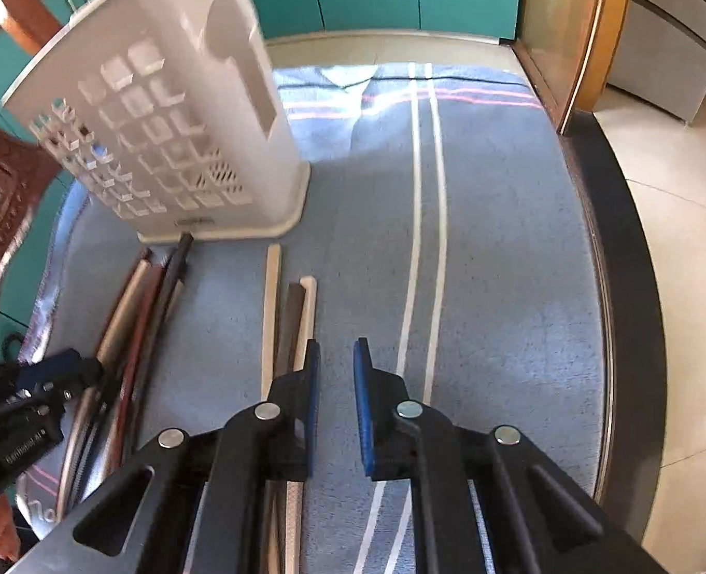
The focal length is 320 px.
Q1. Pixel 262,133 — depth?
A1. 133 millimetres

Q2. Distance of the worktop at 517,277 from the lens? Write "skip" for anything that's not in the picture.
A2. 140 millimetres

